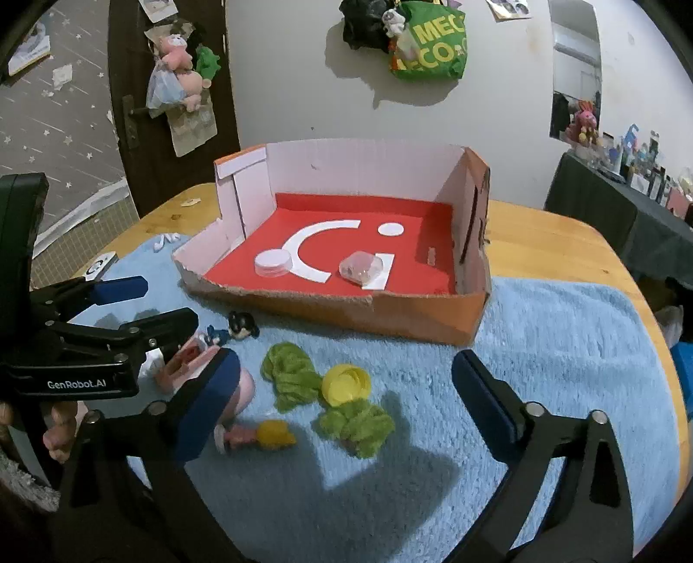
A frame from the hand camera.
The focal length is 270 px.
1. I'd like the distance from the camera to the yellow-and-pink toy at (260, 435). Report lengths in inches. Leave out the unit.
5.1
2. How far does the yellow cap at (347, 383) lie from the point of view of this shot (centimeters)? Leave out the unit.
15.6
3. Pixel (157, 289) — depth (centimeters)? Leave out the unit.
26.7
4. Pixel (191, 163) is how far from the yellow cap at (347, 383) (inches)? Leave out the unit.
58.2
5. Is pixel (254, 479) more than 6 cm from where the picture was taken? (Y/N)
Y
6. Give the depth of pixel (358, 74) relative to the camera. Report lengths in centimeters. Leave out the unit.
103.3
